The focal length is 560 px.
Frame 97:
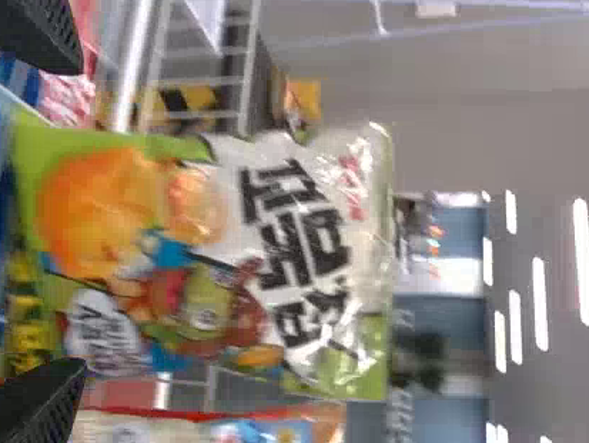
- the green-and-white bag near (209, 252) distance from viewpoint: 29.8 cm
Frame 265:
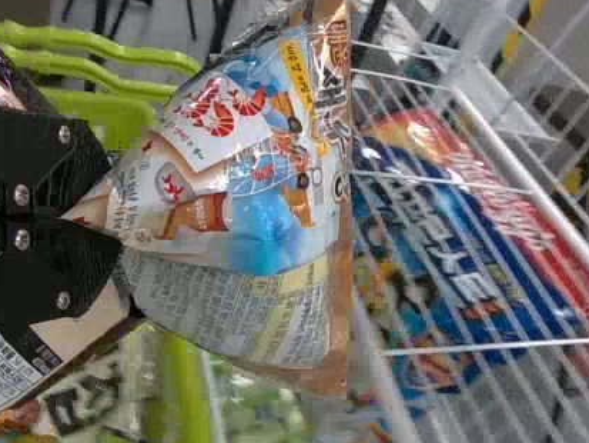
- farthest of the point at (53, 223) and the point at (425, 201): the point at (425, 201)
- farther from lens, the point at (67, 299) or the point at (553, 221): the point at (553, 221)
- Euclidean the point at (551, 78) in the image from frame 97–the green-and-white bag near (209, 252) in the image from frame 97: 157.4 cm
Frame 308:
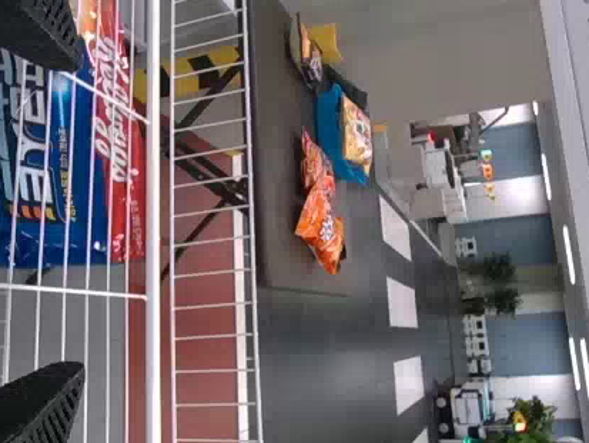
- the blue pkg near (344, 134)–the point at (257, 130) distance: 41.4 cm
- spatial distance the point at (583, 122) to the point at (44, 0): 36.7 cm
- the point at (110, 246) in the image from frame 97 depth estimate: 29.4 cm
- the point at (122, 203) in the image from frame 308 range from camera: 49.5 cm
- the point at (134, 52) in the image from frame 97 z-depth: 44.0 cm
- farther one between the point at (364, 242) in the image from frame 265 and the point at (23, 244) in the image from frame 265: the point at (364, 242) in the image from frame 265
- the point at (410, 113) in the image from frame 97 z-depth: 180.8 cm
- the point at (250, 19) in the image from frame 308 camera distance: 128.8 cm
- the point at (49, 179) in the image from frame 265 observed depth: 14.7 cm
